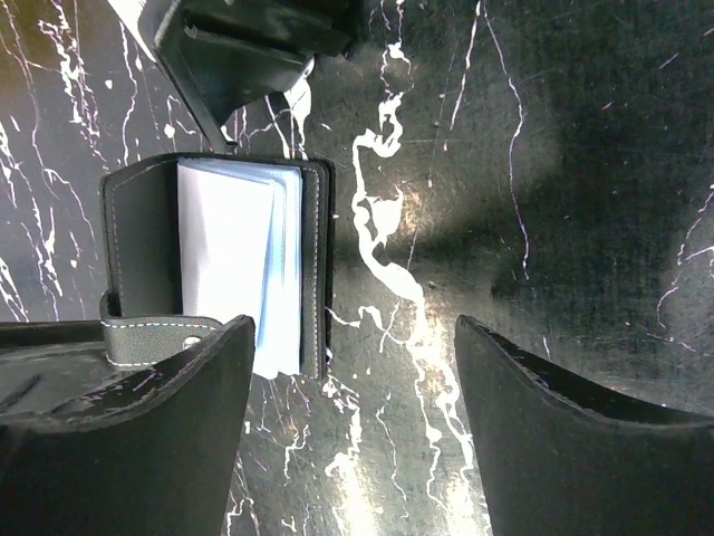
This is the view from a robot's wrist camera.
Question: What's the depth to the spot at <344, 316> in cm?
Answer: 19.9

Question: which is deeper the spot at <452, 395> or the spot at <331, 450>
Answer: spot at <331, 450>

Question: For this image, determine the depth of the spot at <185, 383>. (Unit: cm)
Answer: 9.0

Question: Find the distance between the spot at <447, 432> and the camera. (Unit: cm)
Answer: 18.9

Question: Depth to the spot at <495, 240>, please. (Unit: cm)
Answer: 15.8

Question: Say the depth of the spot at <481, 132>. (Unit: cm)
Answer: 15.1

